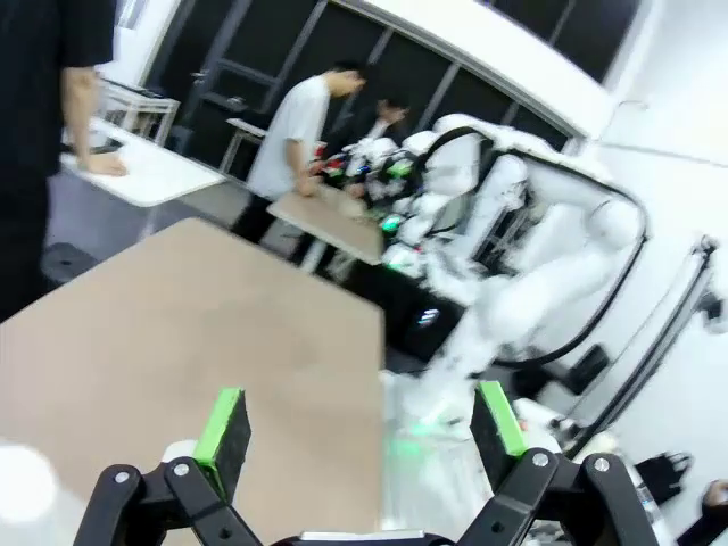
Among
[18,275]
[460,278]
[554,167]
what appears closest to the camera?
[554,167]

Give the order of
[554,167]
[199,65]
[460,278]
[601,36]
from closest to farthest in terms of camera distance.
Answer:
[554,167]
[460,278]
[601,36]
[199,65]

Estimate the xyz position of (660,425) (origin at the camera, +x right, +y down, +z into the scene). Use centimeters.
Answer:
(181.0, 89.0, 192.7)

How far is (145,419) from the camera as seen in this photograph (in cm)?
44.4

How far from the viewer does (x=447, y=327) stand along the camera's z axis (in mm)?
2914

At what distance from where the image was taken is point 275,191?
2.323 meters

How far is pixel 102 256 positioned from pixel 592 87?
5278mm

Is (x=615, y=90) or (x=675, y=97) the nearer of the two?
(x=675, y=97)

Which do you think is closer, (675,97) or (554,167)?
(554,167)

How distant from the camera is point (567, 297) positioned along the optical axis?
0.845 m

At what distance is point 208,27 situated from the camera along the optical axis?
14.730 feet

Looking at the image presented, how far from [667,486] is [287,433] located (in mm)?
2188

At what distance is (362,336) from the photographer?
942 mm

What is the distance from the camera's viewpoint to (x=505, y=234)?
4.689 meters

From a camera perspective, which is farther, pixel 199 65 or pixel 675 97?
pixel 199 65

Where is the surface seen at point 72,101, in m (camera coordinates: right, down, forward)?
(-0.715, -0.437, 0.764)

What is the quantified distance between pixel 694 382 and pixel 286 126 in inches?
111.01

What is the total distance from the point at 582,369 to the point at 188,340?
241.9cm

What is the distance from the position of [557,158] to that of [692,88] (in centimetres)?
368.1

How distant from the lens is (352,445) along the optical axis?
0.605 metres

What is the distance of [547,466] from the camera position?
10.0 cm

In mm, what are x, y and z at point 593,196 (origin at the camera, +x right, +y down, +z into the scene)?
(499, -181, 785)

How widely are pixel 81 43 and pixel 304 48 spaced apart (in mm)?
4523
